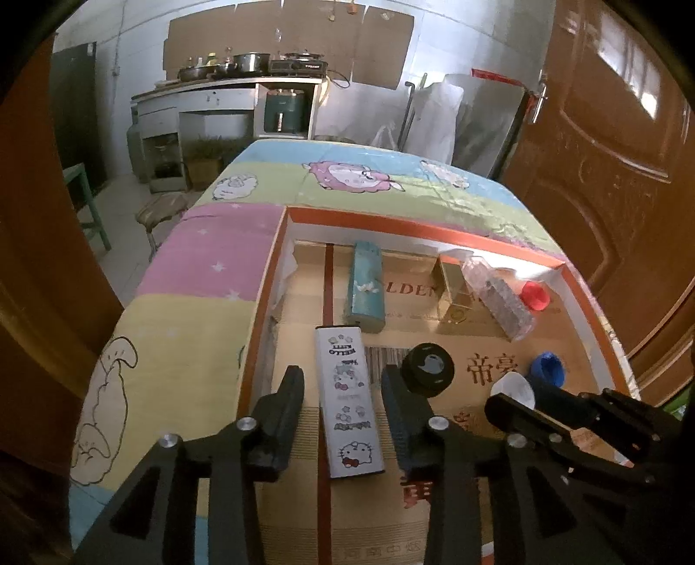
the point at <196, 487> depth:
61 mm
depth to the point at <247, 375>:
108 mm
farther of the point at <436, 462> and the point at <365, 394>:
the point at <365, 394>
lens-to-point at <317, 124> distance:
1573 mm
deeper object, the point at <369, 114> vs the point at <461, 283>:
the point at <369, 114>
